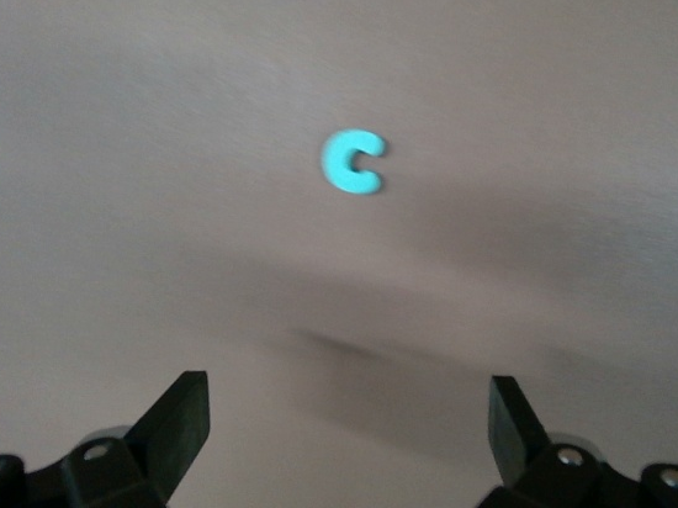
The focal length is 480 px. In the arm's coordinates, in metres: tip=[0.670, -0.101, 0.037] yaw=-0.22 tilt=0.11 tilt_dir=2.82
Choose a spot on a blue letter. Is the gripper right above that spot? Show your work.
Blue letter: at (344, 144)
Going straight down, the gripper lands at: (365, 358)
Offset right in the picture ~ -0.005 m
Offset up in the picture ~ 0.088 m
Picture right, in the arm's axes = (cos(yaw), sin(yaw)) = (cos(-0.22), sin(-0.22)) = (0.976, -0.218)
Picture up, in the arm's axes = (-sin(yaw), cos(yaw)) = (0.218, 0.976)
Move = offset right * picture right + offset up * picture up = -0.005 * (0.976, -0.218) + 0.088 * (0.218, 0.976) = (0.014, 0.087) m
New position = tip + move = (0.670, -0.101) + (0.014, 0.087) = (0.684, -0.014) m
Distance to move = sqrt(0.014**2 + 0.087**2) = 0.088 m
Lined up (within 0.02 m)? 0.088 >= 0.02, so no
